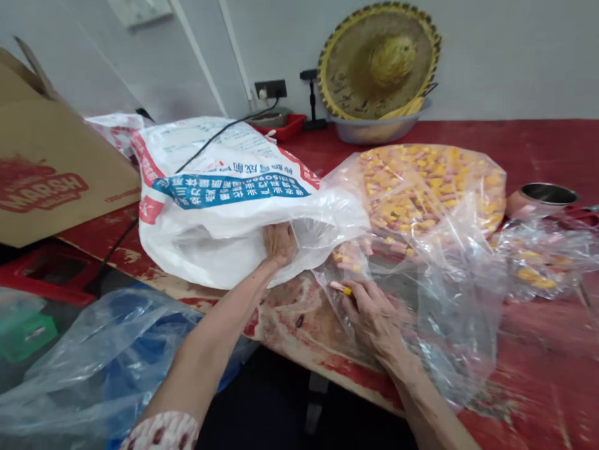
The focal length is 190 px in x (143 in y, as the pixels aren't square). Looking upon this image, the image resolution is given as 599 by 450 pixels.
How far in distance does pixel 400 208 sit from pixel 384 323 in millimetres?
335

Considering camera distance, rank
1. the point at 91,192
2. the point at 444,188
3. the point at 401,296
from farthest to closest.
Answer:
the point at 91,192 → the point at 444,188 → the point at 401,296

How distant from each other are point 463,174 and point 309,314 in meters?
0.517

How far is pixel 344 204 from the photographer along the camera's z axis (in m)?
0.427

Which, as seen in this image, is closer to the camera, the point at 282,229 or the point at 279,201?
the point at 279,201

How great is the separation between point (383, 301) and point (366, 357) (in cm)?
11.4

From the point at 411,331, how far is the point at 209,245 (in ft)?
1.529

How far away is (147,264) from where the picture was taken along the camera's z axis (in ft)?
1.615

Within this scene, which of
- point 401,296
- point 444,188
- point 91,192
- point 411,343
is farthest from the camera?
point 91,192

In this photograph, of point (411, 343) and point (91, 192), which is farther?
point (91, 192)

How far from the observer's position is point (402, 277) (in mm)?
395

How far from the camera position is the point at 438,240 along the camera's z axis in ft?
1.226

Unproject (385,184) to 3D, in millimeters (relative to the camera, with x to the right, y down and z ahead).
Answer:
(218, -137, 527)

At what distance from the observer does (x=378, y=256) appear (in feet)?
1.426

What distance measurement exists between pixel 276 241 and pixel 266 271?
0.095 meters

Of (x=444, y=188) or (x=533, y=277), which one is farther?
(x=444, y=188)

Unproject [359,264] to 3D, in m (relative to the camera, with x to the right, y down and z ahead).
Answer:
(0.121, 0.107, 0.411)

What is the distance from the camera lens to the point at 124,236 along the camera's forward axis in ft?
1.786

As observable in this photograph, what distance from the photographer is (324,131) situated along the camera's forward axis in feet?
3.177

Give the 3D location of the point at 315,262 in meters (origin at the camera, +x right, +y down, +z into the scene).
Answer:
(0.032, 0.106, 0.415)

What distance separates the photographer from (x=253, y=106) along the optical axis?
1.068 meters

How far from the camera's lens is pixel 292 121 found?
910mm

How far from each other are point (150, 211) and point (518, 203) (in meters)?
0.778
